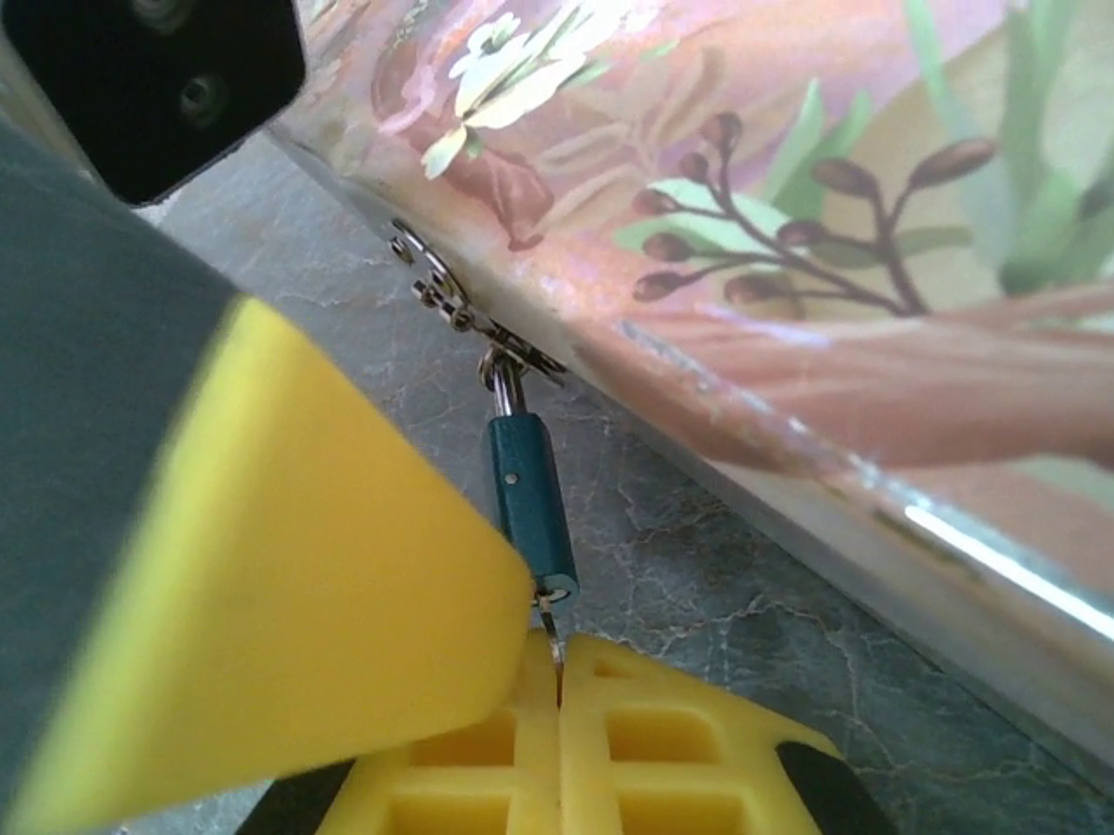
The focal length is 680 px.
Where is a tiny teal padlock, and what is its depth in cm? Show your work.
Location: (524, 482)
Endpoints: (491, 488), (558, 475)
Size in pixels = √((558 − 491)² + (488 − 475)²) = 68 px
Actual size ≈ 1.1 cm
Depth = focal length × actual size ÷ size in pixels = 680 × 1.1 ÷ 68 = 11.0 cm
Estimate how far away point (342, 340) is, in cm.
26.5
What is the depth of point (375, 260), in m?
0.284
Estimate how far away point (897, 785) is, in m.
0.099
